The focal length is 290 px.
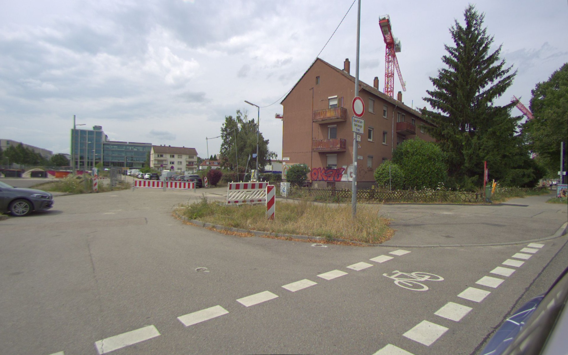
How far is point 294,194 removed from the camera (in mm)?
20373

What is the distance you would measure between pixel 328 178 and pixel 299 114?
296 inches

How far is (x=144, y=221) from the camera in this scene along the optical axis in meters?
9.66

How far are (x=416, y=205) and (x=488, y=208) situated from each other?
2.95 metres

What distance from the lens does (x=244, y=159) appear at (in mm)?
51601

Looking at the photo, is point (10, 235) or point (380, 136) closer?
point (10, 235)

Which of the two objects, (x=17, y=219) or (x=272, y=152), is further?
(x=272, y=152)

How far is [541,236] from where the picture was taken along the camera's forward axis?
24.8 ft

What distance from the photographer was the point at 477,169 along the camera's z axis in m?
27.8

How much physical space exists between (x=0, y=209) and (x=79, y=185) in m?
16.8

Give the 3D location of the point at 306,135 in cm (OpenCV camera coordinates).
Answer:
(279, -397, 3090)

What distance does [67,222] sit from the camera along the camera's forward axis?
31.6 ft

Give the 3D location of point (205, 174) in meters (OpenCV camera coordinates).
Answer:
(-9.56, 0.07, 37.42)

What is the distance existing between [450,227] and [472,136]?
74.3 feet

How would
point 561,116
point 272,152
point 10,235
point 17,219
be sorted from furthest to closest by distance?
point 272,152 → point 561,116 → point 17,219 → point 10,235

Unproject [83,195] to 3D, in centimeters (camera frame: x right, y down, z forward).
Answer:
(-1359, 142, 2030)

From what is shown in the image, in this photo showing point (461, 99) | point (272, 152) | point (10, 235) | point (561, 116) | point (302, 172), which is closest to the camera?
point (10, 235)

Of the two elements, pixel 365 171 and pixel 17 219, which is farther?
pixel 365 171

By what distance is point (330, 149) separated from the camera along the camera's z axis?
27.8 metres

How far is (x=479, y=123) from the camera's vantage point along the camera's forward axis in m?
28.6

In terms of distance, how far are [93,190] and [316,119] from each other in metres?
20.4

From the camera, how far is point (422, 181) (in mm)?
26451

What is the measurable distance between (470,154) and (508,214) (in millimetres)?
18705
